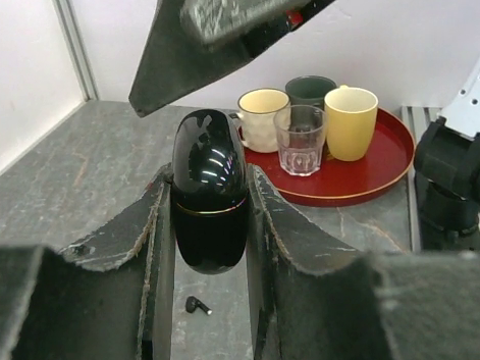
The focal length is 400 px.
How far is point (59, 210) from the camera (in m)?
0.64
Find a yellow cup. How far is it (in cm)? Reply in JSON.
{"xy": [352, 106], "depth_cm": 64.0}
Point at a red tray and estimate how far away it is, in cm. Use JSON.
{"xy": [342, 183], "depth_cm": 62.1}
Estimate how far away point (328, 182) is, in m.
0.63
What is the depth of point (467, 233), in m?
0.49
